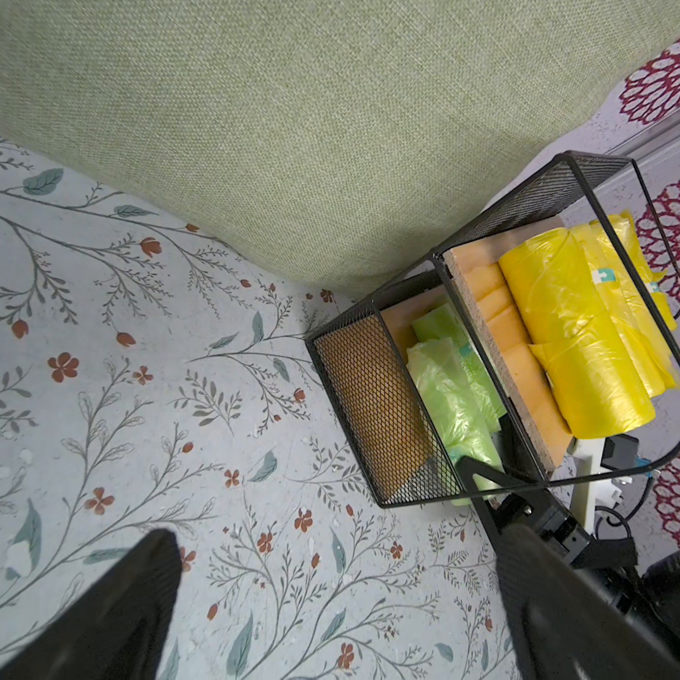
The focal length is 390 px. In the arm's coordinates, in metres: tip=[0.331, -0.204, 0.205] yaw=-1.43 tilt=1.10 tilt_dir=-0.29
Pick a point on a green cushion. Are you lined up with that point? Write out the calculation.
Green cushion: at (327, 114)
Going straight down, the gripper lands at: (135, 547)
Error right in the picture: about 0.013 m
Error up in the picture: about 0.196 m
Picture right, in the arm's axes = (cos(yaw), sin(yaw)) = (cos(-1.43), sin(-1.43)) = (0.140, -0.990)
Picture up, in the arm's axes = (-sin(yaw), cos(yaw)) = (0.990, 0.140)
Move = error right * picture right + error up * picture up = 0.013 * (0.140, -0.990) + 0.196 * (0.990, 0.140) = (0.196, 0.015) m
New position = tip + move = (0.331, -0.204) + (0.196, 0.015) = (0.527, -0.189) m
Distance to move = sqrt(0.196^2 + 0.015^2) = 0.197 m
Lined up (within 0.02 m)? 0.197 >= 0.02, so no
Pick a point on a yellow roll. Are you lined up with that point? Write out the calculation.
Yellow roll: at (580, 350)
Going straight down, the gripper lands at: (135, 547)
Error right in the picture: about 0.197 m
Error up in the picture: about 0.104 m
Picture right, in the arm's axes = (cos(yaw), sin(yaw)) = (cos(-1.43), sin(-1.43)) = (0.140, -0.990)
Picture up, in the arm's axes = (-sin(yaw), cos(yaw)) = (0.990, 0.140)
Move = error right * picture right + error up * picture up = 0.197 * (0.140, -0.990) + 0.104 * (0.990, 0.140) = (0.131, -0.180) m
New position = tip + move = (0.331, -0.204) + (0.131, -0.180) = (0.462, -0.384) m
Distance to move = sqrt(0.131^2 + (-0.180)^2) = 0.223 m
Lined up (within 0.02 m)? 0.223 >= 0.02, so no
